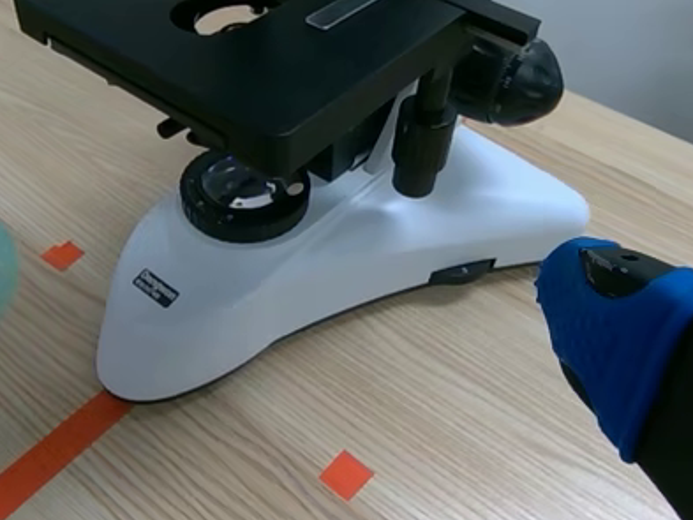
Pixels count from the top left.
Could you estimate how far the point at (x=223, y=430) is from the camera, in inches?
13.6in

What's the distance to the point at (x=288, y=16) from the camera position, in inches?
10.2in

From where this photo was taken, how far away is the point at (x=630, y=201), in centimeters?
49.6cm

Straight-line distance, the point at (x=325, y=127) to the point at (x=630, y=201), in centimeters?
34.0cm

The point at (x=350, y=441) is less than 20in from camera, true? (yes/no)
yes

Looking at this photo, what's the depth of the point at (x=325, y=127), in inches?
9.0in

